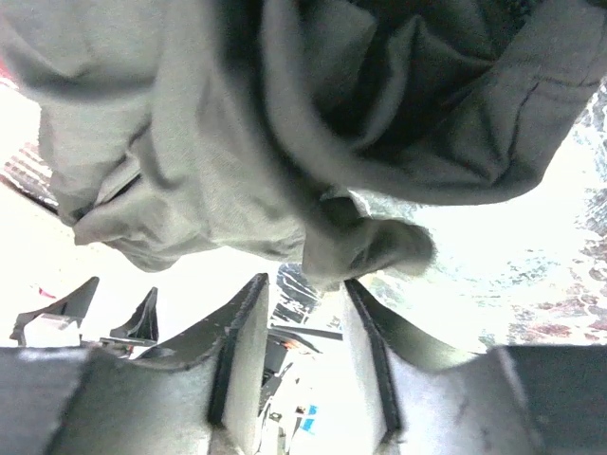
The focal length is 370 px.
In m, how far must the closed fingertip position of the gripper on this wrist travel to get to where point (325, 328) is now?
0.395

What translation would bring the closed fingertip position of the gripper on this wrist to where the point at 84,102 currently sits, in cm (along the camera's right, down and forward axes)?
(-11.0, -8.4, 3.5)

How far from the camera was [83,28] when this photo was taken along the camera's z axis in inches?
6.28

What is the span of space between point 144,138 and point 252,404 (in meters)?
0.159

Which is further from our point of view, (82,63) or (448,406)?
(82,63)

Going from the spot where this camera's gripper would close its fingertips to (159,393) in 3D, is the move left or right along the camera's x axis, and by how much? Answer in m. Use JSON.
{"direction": "left", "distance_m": 0.017}

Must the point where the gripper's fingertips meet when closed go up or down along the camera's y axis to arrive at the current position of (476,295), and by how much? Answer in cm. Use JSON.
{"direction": "down", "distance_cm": 2.4}

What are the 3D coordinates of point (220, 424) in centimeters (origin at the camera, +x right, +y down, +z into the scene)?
(-1.5, 3.4, 6.5)

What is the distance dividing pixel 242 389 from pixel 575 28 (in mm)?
116

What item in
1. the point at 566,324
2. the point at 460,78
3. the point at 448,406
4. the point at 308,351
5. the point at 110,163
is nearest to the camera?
the point at 448,406

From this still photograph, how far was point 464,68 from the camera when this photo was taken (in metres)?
0.106

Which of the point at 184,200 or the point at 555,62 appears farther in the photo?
the point at 184,200

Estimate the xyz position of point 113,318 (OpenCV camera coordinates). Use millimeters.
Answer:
(-330, 147, 628)

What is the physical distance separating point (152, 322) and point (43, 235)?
0.789 feet

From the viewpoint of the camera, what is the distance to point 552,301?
21.8cm

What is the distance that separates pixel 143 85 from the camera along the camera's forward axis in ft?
0.583

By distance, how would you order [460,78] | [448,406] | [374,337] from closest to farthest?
[448,406] < [374,337] < [460,78]

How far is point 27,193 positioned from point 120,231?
304 millimetres

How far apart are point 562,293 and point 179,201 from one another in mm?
220

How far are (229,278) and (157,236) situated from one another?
0.169 meters

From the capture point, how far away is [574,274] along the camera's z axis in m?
0.186

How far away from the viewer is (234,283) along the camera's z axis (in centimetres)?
51.9

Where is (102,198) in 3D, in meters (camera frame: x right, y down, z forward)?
(-0.186, -0.030, 0.336)

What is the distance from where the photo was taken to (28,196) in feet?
1.884

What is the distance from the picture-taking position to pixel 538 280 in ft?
0.669

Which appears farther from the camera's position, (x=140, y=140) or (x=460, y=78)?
(x=140, y=140)

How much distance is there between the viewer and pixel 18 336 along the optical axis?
1.235 feet
